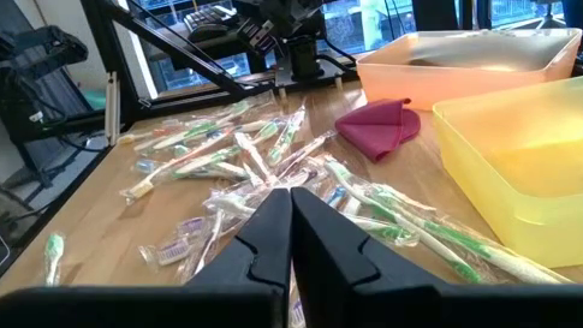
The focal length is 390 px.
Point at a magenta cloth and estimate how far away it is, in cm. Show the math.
Pixel: (382, 124)
Opposite edges: (352, 143), (404, 109)
Size in the image = sqrt((404 - 352)^2 + (143 - 109)^2) = 62 px
Actual size ≈ 8.4 cm
Depth = focal length * actual size / size in the image = 390 * 8.4 / 62 = 52.8 cm
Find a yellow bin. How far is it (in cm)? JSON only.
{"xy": [536, 141], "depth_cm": 40.8}
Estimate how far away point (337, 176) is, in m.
0.40
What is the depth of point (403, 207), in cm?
34.5
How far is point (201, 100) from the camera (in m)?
0.77
